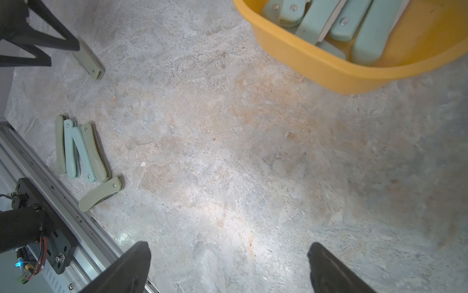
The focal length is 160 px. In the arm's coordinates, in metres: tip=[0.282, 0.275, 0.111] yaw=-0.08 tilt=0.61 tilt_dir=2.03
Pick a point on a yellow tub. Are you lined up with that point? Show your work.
Yellow tub: at (413, 42)
Spot straight below the gripper: (257, 206)
Error right in the image ~ 0.133 m
Error up in the image ~ 0.142 m
Image right, in the arm's axes = (cos(yaw), sin(yaw)) = (cos(-0.08), sin(-0.08)) = (0.997, -0.080)
Image up, in the arm's axes = (-sin(yaw), cos(yaw)) = (0.080, 0.997)
Move = error right * image right + error up * image up = 0.133 * (0.997, -0.080) + 0.142 * (0.080, 0.997) = (0.144, 0.131) m
Target = tip + move = (0.282, 0.275) + (0.144, 0.131) = (0.426, 0.406) m
Length of the move = sqrt(0.144**2 + 0.131**2) = 0.195 m
Lined up (within 0.02 m)? 0.195 >= 0.02, so no
